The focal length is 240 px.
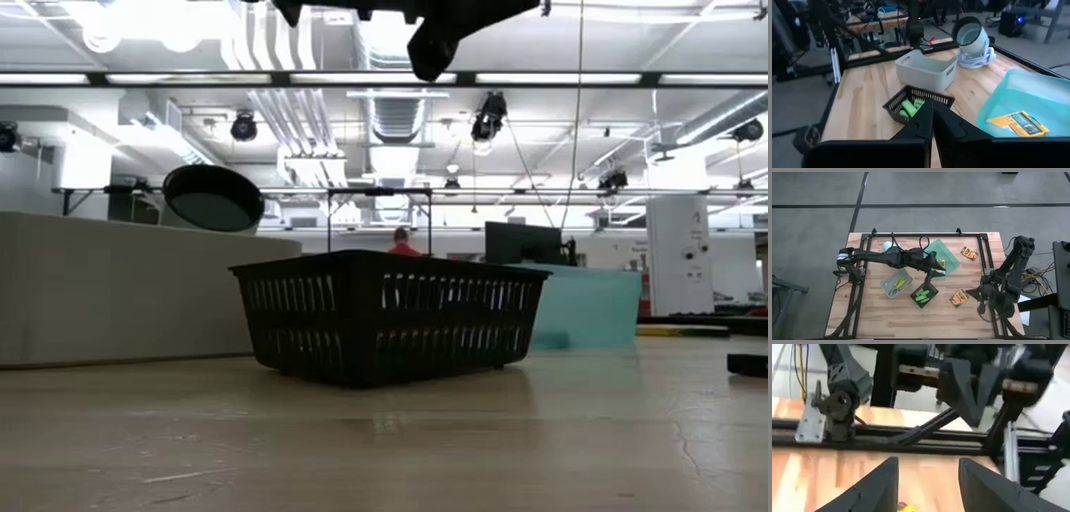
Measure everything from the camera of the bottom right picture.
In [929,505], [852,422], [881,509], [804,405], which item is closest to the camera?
[881,509]

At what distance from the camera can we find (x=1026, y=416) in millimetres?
2746

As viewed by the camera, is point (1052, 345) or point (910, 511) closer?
point (910, 511)

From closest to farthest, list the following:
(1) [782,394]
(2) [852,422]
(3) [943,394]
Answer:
(3) [943,394]
(2) [852,422]
(1) [782,394]

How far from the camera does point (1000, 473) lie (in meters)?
0.566

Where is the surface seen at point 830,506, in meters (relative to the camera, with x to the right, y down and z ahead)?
(-0.024, 0.021, 0.062)

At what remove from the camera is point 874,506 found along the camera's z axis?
0.063 m

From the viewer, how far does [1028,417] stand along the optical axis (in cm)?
273.8

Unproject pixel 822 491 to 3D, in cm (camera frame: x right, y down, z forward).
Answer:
(-16.8, 10.8, 40.2)

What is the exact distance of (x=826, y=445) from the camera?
47.6 cm

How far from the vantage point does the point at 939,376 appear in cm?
29.2

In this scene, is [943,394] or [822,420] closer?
[943,394]

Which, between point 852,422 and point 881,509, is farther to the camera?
point 852,422

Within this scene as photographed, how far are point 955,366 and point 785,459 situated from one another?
1.168ft

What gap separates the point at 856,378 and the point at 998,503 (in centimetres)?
38.5

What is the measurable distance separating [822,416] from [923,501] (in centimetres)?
28.3

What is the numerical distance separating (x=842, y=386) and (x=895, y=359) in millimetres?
167

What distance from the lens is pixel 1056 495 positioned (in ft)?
6.112

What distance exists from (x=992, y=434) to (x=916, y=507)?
0.261 meters

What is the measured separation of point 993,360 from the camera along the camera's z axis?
0.293 m

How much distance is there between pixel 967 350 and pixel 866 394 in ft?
0.751

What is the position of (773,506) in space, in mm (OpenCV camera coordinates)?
(-226, 122, 357)

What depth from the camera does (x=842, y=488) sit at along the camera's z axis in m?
0.419
